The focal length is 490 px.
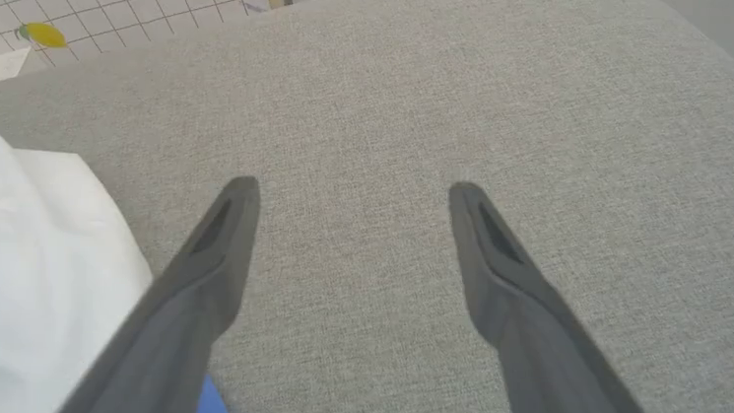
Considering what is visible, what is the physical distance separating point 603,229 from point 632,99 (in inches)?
3.93

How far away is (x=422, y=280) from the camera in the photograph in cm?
23.0

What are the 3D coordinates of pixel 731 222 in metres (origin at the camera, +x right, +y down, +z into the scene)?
(0.171, 0.007, 0.238)

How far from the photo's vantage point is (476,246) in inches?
3.70

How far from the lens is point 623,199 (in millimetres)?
249

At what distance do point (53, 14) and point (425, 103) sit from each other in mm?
852

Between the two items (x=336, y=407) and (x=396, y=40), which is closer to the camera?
(x=336, y=407)

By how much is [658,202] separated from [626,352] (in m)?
0.081

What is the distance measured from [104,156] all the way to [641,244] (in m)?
0.304

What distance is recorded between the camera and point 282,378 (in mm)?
209

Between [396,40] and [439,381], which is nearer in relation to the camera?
[439,381]

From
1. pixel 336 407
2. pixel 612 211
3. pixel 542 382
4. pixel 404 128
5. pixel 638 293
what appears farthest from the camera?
pixel 404 128

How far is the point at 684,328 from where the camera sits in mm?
211

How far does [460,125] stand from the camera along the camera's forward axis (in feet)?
0.932

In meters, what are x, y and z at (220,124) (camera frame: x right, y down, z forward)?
(-0.094, -0.052, 0.303)

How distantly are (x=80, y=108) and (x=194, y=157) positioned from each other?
12.6cm

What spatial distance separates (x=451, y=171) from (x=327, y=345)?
0.112m

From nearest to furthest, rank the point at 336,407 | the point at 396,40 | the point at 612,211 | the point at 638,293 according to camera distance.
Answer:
the point at 336,407, the point at 638,293, the point at 612,211, the point at 396,40

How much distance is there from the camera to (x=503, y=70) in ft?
1.018

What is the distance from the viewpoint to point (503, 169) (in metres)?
0.264

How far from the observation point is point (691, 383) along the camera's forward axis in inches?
7.83

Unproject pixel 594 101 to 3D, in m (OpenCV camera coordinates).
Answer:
(0.135, -0.063, 0.291)

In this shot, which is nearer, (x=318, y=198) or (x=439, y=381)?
(x=439, y=381)
